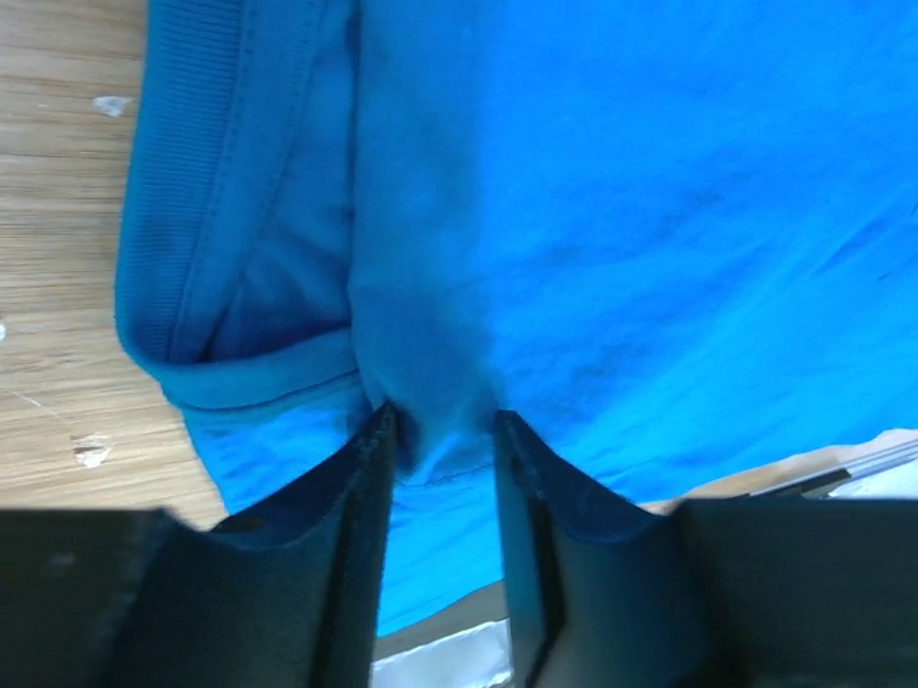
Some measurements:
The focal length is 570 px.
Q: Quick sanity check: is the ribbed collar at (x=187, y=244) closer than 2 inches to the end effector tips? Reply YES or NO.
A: NO
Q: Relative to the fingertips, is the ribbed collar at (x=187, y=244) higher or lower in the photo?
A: higher
